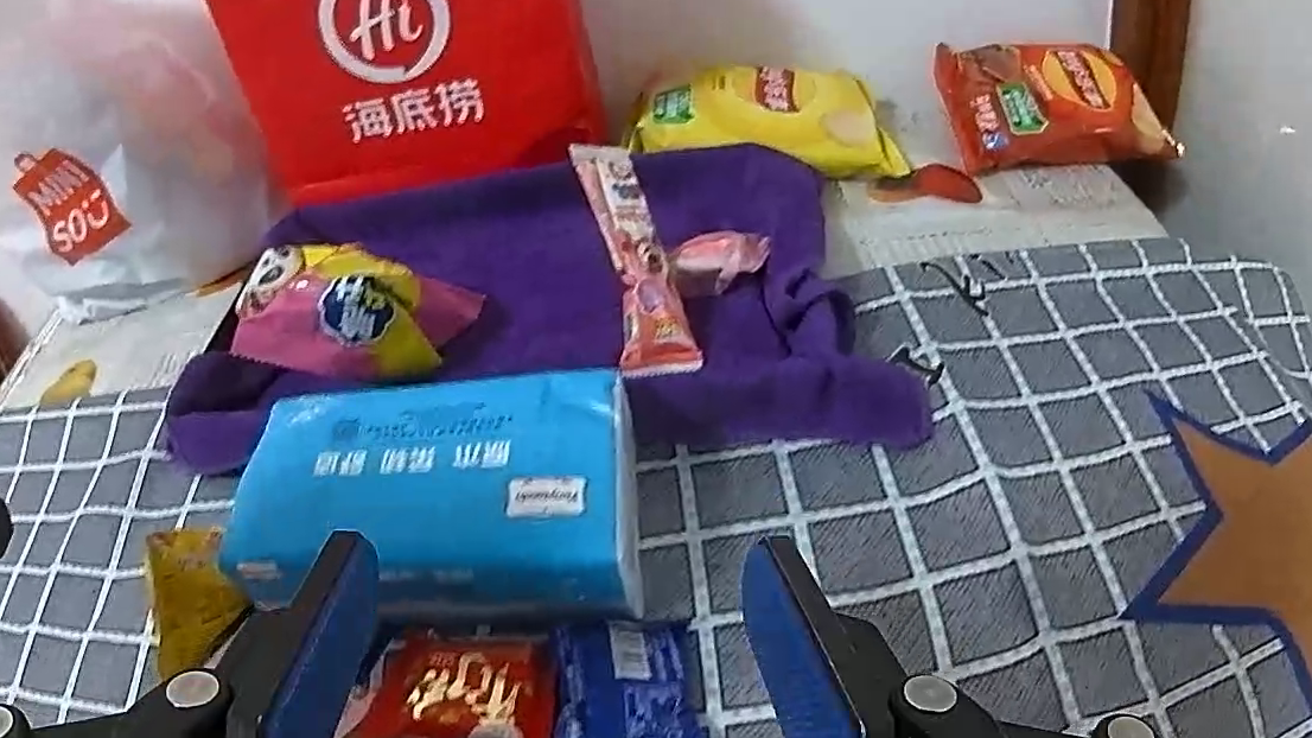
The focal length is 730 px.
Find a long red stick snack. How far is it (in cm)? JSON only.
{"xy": [661, 342], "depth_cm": 34.2}
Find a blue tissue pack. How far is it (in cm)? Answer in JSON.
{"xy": [489, 492], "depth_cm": 24.5}
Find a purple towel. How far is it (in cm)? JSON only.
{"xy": [516, 235], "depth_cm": 46.2}
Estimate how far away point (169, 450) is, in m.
0.371
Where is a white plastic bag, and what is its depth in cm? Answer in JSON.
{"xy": [107, 160], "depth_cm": 41.8}
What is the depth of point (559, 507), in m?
0.237
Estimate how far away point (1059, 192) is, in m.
0.407
